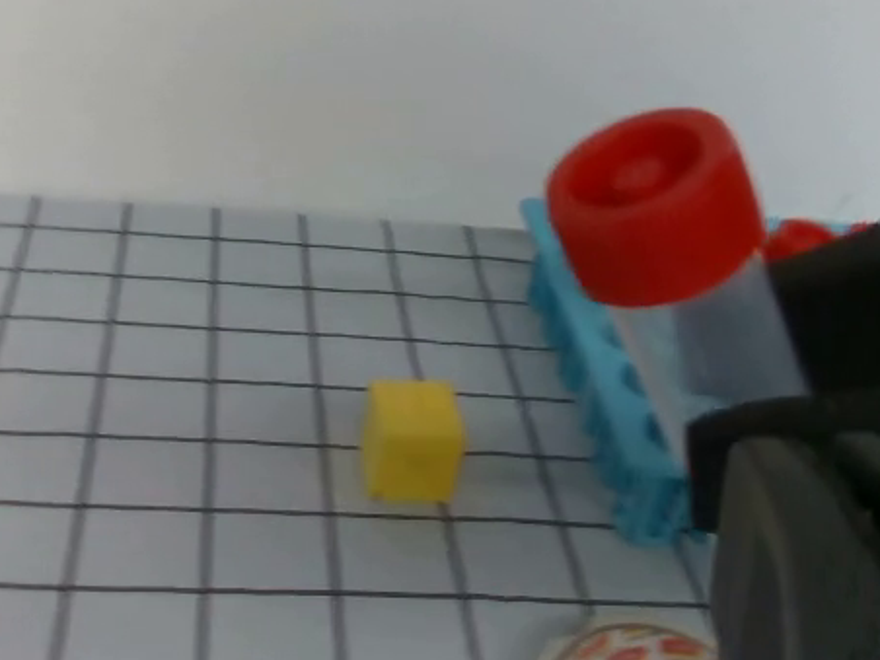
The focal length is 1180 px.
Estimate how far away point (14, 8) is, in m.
0.613
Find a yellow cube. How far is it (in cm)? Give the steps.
Position in the image: (411, 439)
Edge pixels: (412, 380), (412, 503)
Apparent size = 503 − 380 = 123 px
True size ≈ 5.1 cm
Distance = focal length × true size / apparent size = 1180 × 5.1 / 123 = 48.9 cm
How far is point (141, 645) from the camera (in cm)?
41.8
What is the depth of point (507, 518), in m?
0.502
